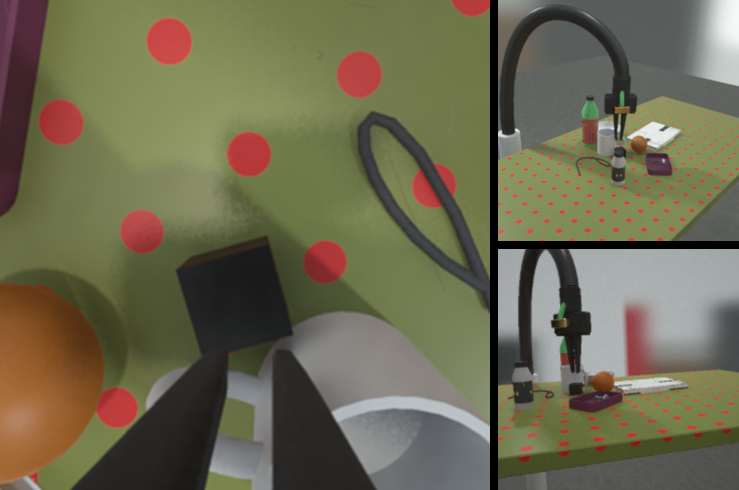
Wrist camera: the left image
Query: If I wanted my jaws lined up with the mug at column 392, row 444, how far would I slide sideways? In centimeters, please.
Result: It's 5.6 cm right.
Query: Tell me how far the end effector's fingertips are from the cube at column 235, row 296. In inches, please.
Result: It measures 1.4 in.
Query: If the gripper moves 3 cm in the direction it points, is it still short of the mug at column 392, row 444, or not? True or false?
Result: True.
